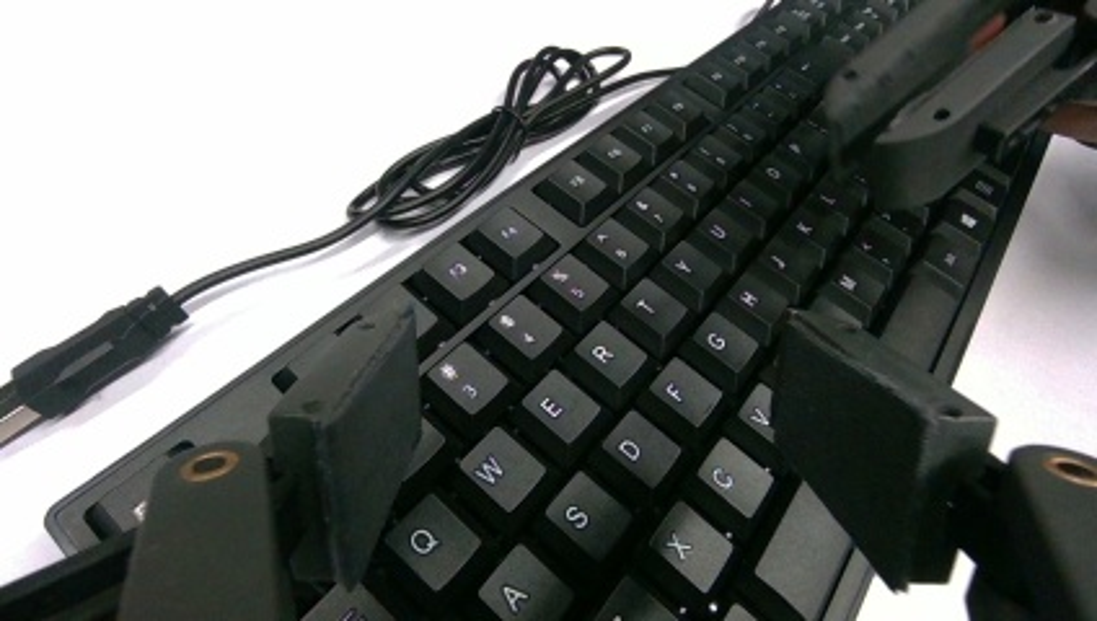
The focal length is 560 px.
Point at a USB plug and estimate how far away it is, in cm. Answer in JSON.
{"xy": [71, 368], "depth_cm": 12.4}
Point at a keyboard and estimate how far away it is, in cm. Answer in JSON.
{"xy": [604, 500], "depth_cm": 11.5}
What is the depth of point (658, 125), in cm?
18.6
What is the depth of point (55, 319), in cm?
13.9
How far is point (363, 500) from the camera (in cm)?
7.2
